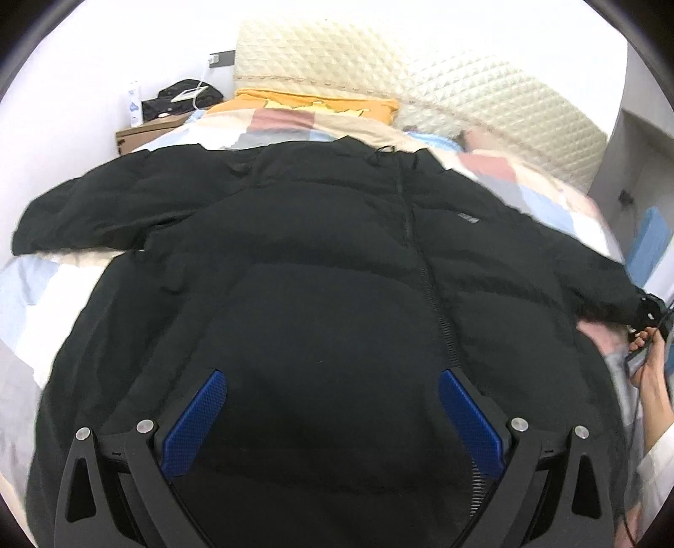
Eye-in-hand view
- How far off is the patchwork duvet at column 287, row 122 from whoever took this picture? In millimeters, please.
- 586 mm.
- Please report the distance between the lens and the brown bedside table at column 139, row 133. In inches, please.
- 27.0 in.
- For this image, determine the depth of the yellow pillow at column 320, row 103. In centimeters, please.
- 65.7 cm.
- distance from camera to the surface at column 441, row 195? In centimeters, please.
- 35.0 cm.
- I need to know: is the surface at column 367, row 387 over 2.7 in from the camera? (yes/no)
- Yes.
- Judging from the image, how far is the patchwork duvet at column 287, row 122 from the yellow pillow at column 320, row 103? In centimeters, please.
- 17.4 cm.
